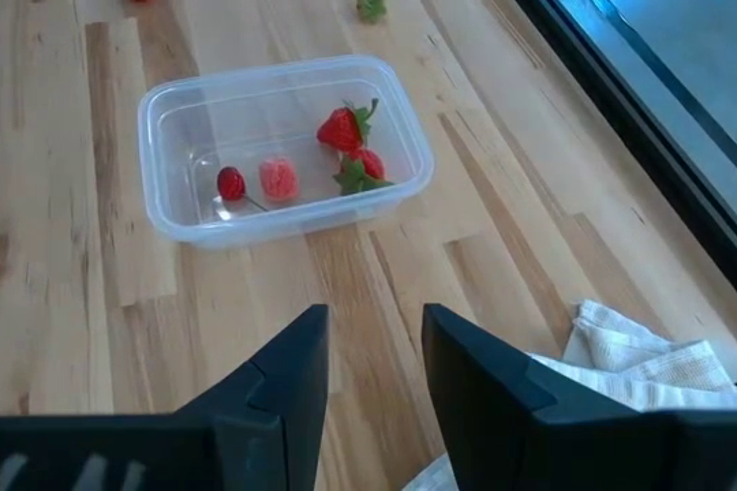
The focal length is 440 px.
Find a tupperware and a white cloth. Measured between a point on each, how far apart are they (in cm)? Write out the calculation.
Tupperware: pixel (284, 147), depth ≈ 33.8 cm
White cloth: pixel (659, 368), depth ≈ 25.8 cm
Gap in the image plane ≈ 27.3 cm
Depth gap = 33.8 − 25.8 = 8.0 cm
Total distance = √(gap in the image plane² + depth gap²) = √(27.3² + 8.0²) = 28.4 cm
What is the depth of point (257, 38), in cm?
39.3
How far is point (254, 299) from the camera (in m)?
0.28
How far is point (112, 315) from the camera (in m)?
0.27
